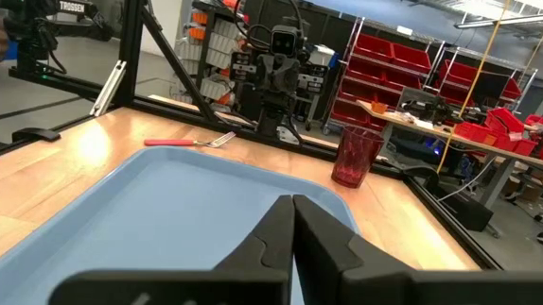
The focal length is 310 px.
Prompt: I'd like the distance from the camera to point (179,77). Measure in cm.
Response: 69.8 cm

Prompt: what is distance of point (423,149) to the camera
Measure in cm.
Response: 329.0 cm

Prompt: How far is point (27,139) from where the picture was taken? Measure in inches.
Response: 17.9 in

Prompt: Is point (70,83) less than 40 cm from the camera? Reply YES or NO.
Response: NO

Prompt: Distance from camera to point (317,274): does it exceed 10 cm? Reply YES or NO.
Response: NO

